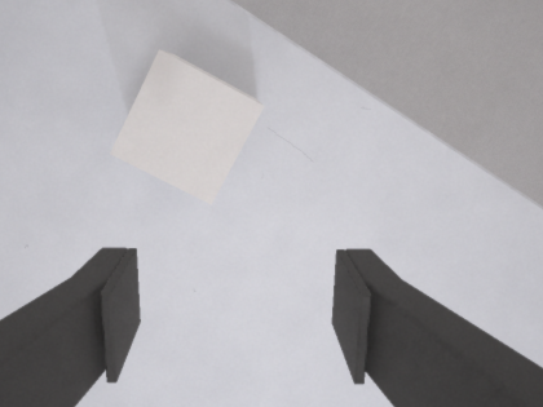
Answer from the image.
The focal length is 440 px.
[request] which is nearer, the surface at 502,92 or the cube at pixel 186,127
[reply] the cube at pixel 186,127
[request] Tell me how far into the scene the surface at 67,182 sits, measured from the camera. Use inches.
[reply] 11.4 inches
[request] Please report the distance between the lens and the surface at 238,115. Use inches.
[reply] 9.0 inches
[request] How far back from the lens is the surface at 193,266? Use inches.
[reply] 12.4 inches
[request] Identify whichever of the surface at 481,119 and the surface at 36,162 lies farther from the camera.
[reply] the surface at 481,119
[request] What is the distance between the camera and the surface at 394,149? Use inches.
[reply] 12.0 inches
